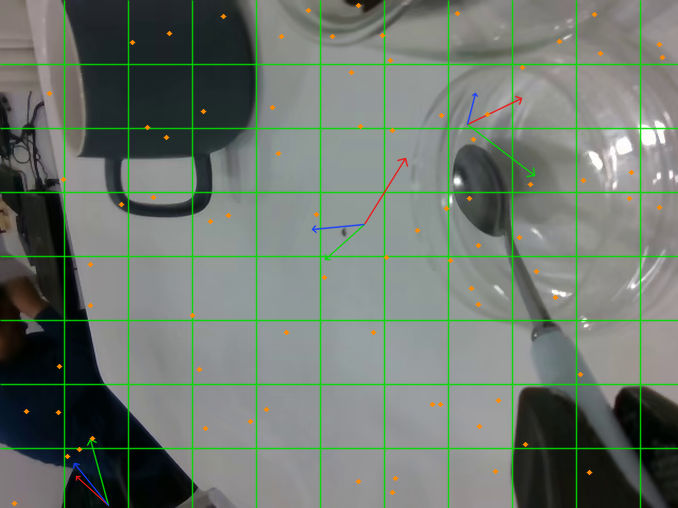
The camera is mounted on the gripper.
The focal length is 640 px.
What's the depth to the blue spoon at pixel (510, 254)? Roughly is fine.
20 cm.
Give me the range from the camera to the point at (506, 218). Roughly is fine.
Maybe 19 cm.
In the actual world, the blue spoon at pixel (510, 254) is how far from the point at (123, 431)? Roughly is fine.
roughly 206 cm
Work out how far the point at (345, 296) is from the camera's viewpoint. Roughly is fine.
The point at (345, 296) sits about 31 cm away.
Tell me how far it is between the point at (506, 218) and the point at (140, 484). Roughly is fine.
That's roughly 222 cm.
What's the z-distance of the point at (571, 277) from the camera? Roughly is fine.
It's roughly 20 cm from the lens.
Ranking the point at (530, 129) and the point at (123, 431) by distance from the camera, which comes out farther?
That would be the point at (123, 431).
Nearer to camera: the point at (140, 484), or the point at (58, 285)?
Looks like the point at (58, 285).
